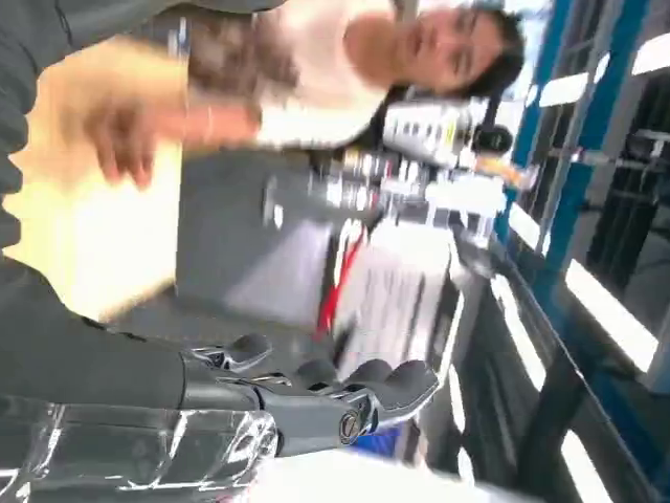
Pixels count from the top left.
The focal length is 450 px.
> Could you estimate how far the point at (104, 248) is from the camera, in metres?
around 0.587 m
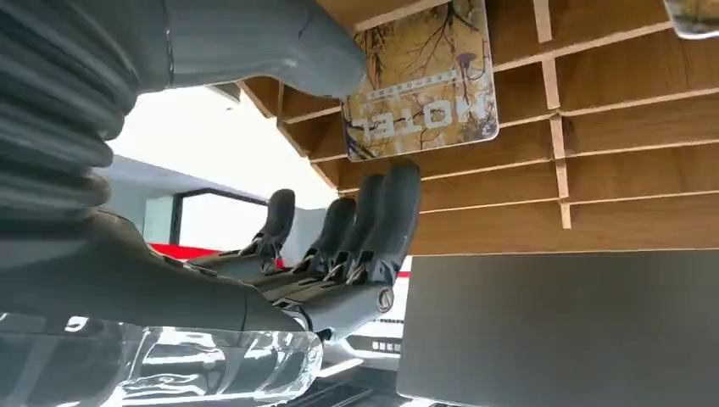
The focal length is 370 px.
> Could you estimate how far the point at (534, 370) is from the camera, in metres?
around 0.238 m
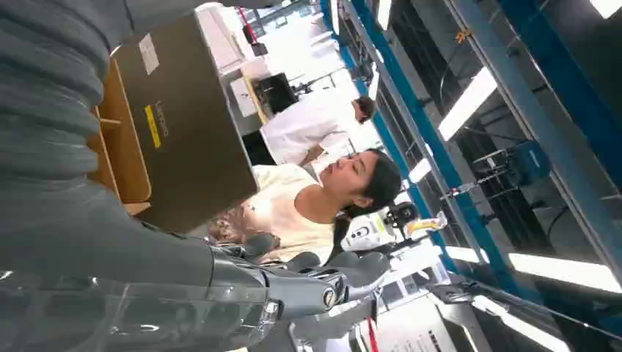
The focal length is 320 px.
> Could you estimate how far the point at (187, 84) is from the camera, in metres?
around 0.457 m
